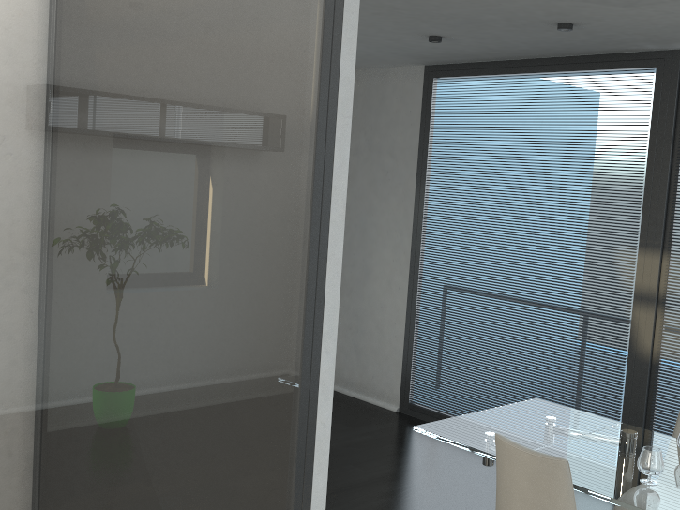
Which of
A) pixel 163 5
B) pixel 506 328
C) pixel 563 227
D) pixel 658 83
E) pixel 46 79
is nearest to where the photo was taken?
pixel 46 79

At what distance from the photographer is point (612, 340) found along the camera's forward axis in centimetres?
515

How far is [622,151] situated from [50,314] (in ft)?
13.9

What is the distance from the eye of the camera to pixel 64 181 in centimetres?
162

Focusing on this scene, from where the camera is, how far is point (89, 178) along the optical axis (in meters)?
1.65

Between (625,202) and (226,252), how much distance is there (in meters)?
3.79

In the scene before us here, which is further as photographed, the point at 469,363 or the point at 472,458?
the point at 469,363

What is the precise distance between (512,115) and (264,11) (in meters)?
4.09

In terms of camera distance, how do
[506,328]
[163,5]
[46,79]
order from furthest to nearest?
1. [506,328]
2. [163,5]
3. [46,79]

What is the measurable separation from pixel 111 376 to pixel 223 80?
0.67 m

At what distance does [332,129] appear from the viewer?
80.4 inches

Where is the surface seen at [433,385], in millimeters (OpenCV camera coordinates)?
(713, 993, 6292)

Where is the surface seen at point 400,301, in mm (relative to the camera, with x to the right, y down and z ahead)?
(473, 365, 6528)

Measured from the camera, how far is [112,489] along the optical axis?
177 centimetres

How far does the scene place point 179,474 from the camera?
73.7 inches

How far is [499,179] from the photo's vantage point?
228 inches

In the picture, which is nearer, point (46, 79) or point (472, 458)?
point (46, 79)

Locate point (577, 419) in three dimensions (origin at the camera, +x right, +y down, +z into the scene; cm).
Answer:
(114, 79, 395)

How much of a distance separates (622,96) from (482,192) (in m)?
1.23

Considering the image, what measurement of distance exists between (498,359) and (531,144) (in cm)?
151

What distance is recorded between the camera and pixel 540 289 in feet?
18.2

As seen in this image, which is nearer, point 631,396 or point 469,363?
point 631,396

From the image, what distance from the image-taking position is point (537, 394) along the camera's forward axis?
5.57 m
